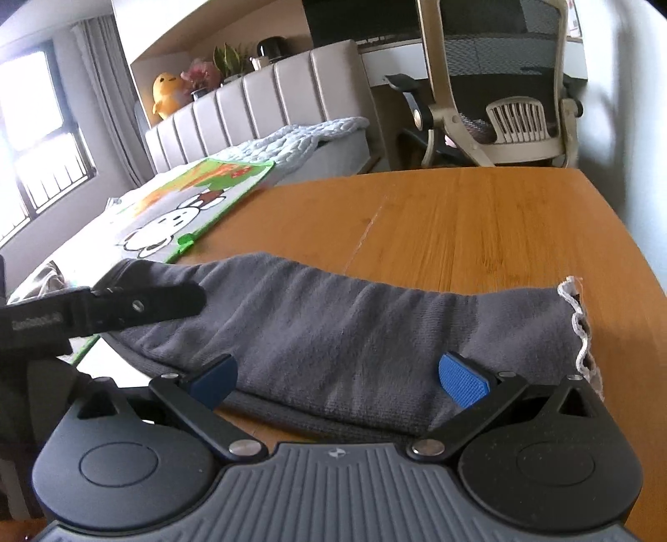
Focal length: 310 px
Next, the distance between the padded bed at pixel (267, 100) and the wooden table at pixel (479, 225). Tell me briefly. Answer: About 51.1 in.
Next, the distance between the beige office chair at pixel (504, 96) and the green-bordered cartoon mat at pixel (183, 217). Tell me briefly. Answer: About 32.6 in.
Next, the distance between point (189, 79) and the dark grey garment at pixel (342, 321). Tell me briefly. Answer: About 76.7 in.
